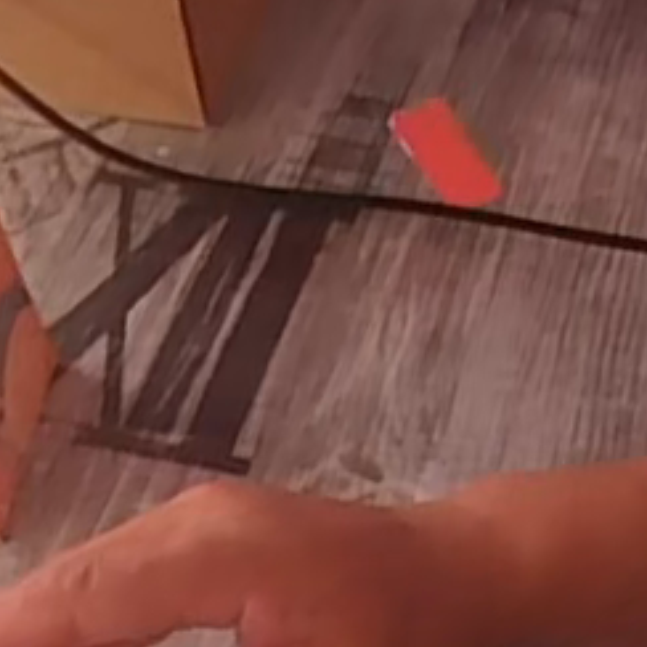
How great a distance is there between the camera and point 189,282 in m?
0.621

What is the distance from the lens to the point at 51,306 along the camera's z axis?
2.045ft

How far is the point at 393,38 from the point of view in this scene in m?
0.703

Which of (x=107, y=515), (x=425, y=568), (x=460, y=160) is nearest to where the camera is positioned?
(x=425, y=568)

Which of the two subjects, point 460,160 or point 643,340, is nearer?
point 643,340

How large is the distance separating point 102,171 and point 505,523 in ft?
1.043

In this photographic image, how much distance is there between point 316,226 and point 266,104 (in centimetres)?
7.6

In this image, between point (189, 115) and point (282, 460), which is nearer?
point (282, 460)

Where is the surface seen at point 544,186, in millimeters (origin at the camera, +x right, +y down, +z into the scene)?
(96, -59, 638)

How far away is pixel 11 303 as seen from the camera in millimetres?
549

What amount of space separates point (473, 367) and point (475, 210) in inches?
2.86

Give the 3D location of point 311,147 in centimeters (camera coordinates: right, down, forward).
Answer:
(-0.5, -7.9, 67.2)

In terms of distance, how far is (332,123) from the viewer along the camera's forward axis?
2.220ft

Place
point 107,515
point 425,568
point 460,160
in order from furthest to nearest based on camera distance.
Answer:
point 460,160 > point 107,515 > point 425,568

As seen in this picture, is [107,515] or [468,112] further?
[468,112]

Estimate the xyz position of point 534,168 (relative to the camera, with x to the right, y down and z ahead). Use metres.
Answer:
(0.093, -0.069, 0.650)

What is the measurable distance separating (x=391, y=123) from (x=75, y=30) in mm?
142

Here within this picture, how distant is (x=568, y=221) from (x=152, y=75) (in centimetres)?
19.5

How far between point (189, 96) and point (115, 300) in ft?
0.357

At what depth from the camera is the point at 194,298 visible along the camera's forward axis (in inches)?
24.17

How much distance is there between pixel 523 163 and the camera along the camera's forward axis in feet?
2.151

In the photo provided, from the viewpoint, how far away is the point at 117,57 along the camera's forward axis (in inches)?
25.88

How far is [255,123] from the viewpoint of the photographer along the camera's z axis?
674mm
